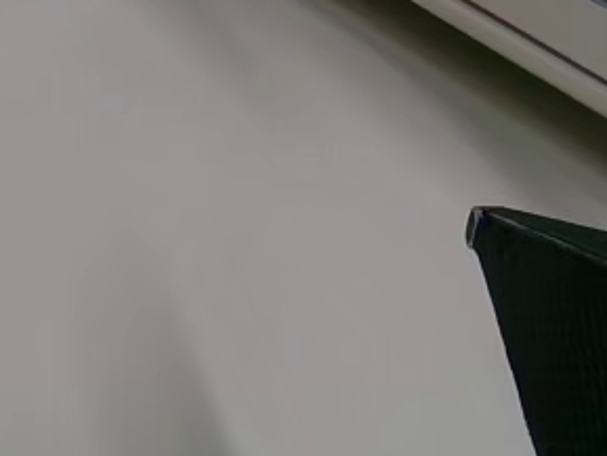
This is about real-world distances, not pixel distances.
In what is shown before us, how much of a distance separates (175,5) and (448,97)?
100mm

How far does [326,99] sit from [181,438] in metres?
0.14

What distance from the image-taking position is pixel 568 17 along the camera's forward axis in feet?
0.83

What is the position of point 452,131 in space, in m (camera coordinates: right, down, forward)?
(0.045, -0.030, 0.268)

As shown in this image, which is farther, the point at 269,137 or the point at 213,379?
the point at 269,137

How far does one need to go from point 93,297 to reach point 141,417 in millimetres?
32

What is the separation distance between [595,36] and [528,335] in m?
0.18

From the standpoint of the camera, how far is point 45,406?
5.96 inches

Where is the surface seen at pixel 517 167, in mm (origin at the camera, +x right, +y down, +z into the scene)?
(63, -19, 261)

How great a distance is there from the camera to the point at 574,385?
87mm

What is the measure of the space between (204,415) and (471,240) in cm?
7.3

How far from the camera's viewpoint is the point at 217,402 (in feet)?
0.54

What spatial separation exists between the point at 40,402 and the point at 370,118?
0.482ft

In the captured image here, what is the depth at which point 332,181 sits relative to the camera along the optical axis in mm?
231

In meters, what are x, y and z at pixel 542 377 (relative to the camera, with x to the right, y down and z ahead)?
(0.024, 0.015, 0.093)

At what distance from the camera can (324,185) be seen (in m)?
0.23

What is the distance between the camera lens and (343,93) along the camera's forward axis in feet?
0.89

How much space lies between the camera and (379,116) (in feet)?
0.87

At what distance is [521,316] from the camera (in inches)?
3.84
